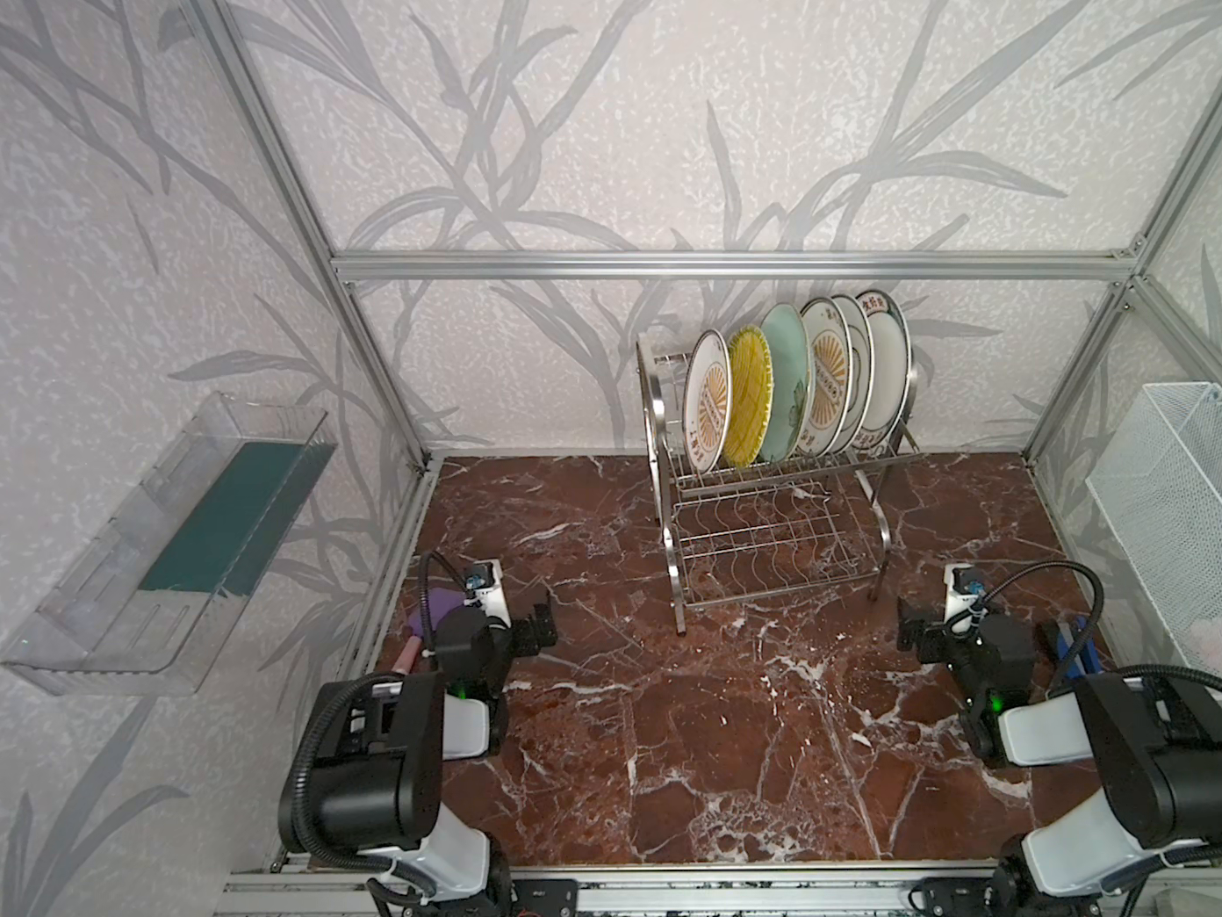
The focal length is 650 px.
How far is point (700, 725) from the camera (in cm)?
90.5
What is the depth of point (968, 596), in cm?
81.5
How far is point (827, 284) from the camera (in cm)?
102.5
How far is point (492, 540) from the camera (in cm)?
111.9
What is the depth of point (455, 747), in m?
0.608
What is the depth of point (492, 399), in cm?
118.5
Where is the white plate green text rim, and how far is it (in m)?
(891, 384), 0.795 m
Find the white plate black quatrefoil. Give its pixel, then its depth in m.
(853, 313), 0.753 m
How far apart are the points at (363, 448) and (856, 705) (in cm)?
90.2
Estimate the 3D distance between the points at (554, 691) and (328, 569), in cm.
40.5
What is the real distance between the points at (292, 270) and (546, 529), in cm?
52.7
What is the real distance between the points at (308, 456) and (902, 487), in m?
0.944
